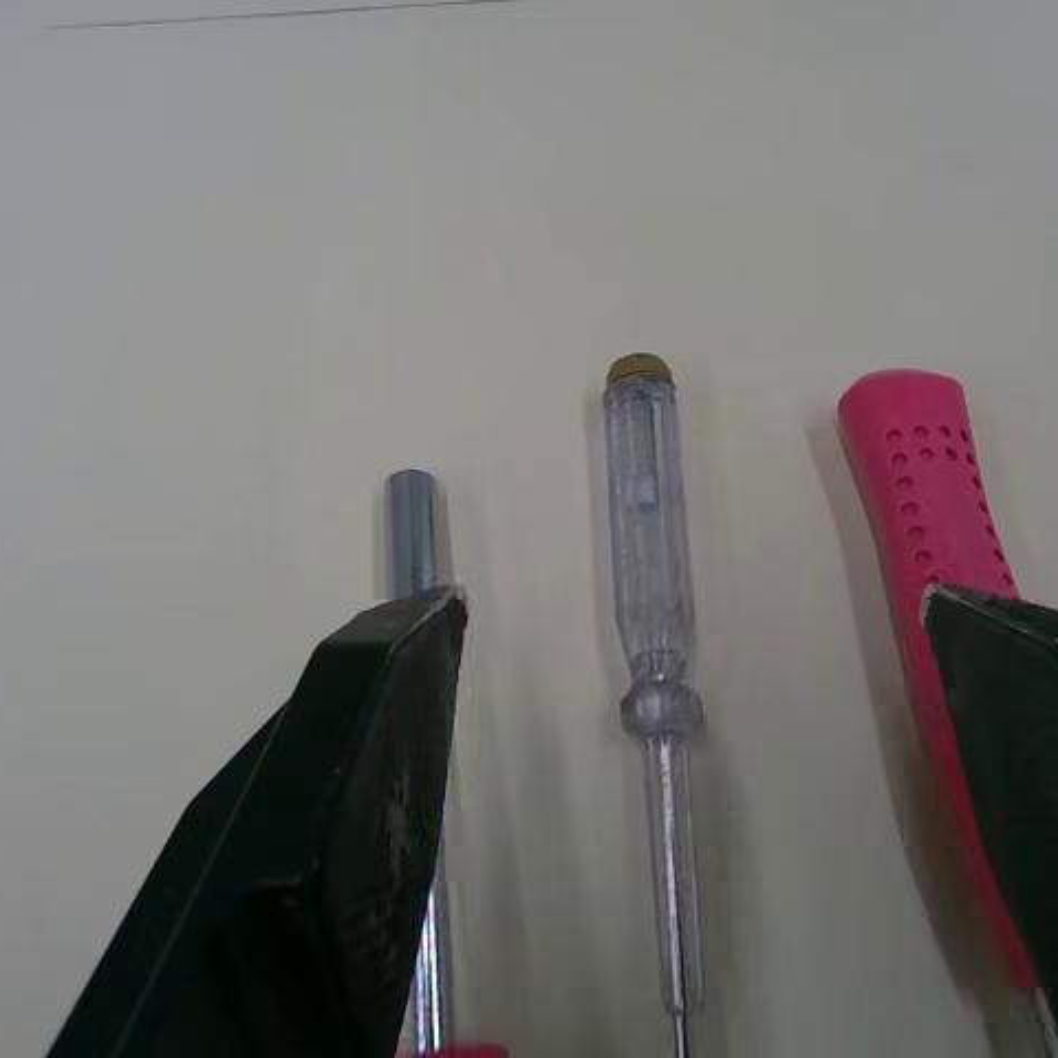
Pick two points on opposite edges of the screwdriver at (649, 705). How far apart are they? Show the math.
Physical span ≈ 1.2 cm
Endpoints: (621, 708), (700, 702)
Span in pixels = √((700 − 621)² + (708 − 702)²) = 79 px
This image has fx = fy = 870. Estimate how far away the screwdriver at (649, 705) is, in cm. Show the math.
Depth = focal length × physical span / span in pixels = 870 × 1.2 / 79 = 13.2 cm
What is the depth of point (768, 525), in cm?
15.8
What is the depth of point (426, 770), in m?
0.085
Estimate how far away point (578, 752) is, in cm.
13.6
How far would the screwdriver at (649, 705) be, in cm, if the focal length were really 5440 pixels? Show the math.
Depth = focal length × physical span / span in pixels = 5440 × 1.2 / 79 = 82.6 cm
